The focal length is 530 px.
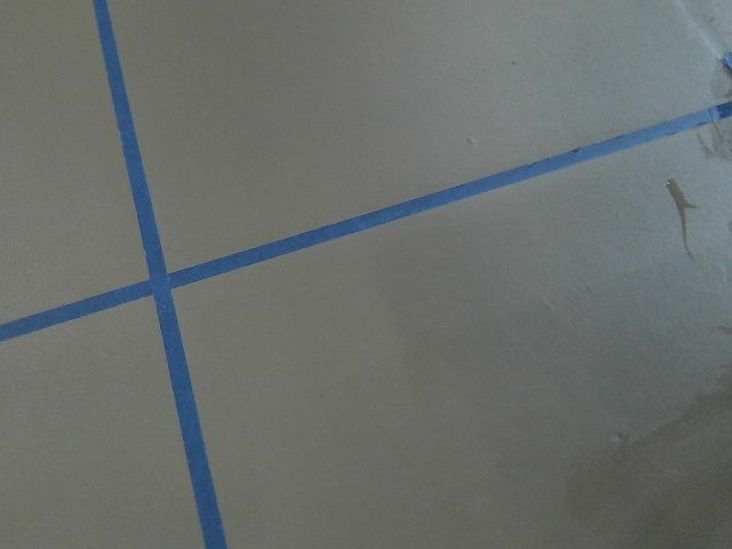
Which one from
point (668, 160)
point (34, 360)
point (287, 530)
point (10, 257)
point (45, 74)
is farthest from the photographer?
point (45, 74)

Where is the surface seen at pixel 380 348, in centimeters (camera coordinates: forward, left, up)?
(29.2, -0.8, -3.9)

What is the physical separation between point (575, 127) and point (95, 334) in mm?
317

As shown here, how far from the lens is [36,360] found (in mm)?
289

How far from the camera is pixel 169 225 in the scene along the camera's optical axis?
1.047 ft

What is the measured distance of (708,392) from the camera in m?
0.282

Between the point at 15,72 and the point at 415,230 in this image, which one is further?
the point at 15,72

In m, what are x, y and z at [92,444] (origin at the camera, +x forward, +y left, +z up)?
(0.274, 0.141, -0.086)

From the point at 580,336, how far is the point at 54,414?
0.936 ft

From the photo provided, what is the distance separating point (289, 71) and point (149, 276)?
0.546 feet

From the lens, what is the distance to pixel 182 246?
314mm

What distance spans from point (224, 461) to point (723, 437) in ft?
0.845

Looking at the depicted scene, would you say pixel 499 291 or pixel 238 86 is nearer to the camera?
pixel 499 291

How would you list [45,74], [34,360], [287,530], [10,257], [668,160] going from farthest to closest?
1. [45,74]
2. [668,160]
3. [10,257]
4. [34,360]
5. [287,530]

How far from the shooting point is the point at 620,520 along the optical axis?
0.855 ft

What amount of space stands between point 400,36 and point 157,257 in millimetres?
224

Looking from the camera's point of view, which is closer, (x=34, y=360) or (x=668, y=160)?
(x=34, y=360)

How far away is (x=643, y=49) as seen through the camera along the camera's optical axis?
1.204ft

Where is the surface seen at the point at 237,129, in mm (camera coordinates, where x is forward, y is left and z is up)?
(344, 84, 96)

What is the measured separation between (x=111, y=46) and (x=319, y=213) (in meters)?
0.199

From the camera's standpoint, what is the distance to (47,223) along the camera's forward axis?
1.048ft

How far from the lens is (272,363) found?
0.289 meters

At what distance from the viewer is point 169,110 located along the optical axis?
350 mm
